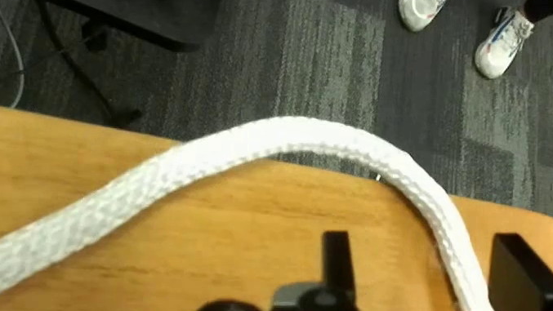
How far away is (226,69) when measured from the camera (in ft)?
3.90

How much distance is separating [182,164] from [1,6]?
98.7cm

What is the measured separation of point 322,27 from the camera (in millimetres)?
1307

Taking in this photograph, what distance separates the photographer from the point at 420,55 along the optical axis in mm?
1400

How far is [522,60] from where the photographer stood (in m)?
1.54

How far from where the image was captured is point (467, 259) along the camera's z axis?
0.801 feet

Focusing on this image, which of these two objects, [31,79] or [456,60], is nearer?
[31,79]

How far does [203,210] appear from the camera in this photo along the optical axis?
0.22 m

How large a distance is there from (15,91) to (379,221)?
92.5 centimetres

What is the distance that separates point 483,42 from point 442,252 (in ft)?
4.36

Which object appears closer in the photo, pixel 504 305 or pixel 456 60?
pixel 504 305

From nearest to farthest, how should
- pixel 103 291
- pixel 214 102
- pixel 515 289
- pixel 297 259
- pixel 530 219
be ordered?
1. pixel 515 289
2. pixel 103 291
3. pixel 297 259
4. pixel 530 219
5. pixel 214 102

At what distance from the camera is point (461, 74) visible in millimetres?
1440

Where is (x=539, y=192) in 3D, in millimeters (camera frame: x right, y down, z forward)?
(656, 92, 1451)

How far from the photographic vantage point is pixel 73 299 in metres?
0.19

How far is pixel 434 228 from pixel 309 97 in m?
1.01

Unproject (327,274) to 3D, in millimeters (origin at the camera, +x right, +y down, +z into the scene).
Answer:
(12, 29, 141)

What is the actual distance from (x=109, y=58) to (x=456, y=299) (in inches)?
37.97

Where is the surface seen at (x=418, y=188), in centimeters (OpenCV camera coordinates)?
(5.9, 1.4, 24.4)

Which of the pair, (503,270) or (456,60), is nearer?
(503,270)

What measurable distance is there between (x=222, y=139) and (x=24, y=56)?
94.0 cm

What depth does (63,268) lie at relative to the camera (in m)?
0.19

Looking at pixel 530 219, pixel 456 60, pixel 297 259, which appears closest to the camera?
pixel 297 259
